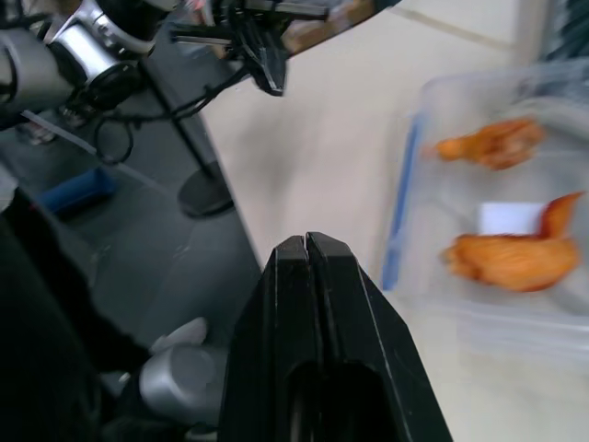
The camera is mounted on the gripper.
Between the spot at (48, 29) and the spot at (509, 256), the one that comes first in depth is the spot at (509, 256).
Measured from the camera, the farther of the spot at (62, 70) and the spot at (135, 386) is the spot at (135, 386).
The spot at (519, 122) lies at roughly 10.8 inches from the camera.
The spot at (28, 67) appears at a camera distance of 11.5 inches.
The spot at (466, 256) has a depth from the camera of 9.3 inches.
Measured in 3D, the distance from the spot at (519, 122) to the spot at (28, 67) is 15.3 inches.
